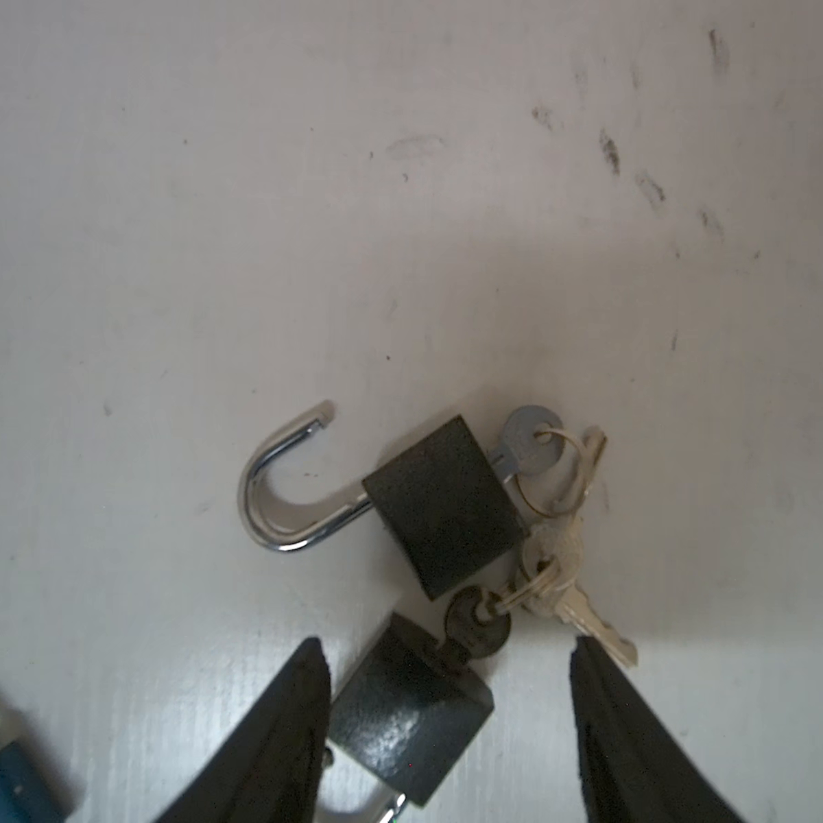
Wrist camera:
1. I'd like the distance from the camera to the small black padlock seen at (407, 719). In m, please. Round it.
0.11 meters
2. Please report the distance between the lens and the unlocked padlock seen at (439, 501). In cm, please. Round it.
11 centimeters
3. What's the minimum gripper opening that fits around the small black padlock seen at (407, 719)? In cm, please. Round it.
3 centimeters
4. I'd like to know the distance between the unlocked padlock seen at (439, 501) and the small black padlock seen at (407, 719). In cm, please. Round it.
5 centimeters
